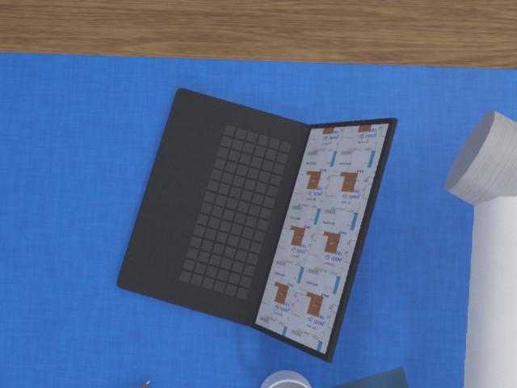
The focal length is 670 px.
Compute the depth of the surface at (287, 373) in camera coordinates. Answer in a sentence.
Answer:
Seen from the camera, the surface at (287, 373) lies at a depth of 103.2 centimetres.
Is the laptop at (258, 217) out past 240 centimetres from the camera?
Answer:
No
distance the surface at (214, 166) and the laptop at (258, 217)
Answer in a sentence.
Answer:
In the real scene, the surface at (214, 166) and the laptop at (258, 217) are separated by 10.9 centimetres, point to point.
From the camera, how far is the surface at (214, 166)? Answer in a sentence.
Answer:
The camera is separated from the surface at (214, 166) by 109.0 centimetres.
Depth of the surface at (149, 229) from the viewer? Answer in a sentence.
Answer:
The surface at (149, 229) appears at a camera distance of 108.0 centimetres.
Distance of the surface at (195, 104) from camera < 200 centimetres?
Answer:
Yes
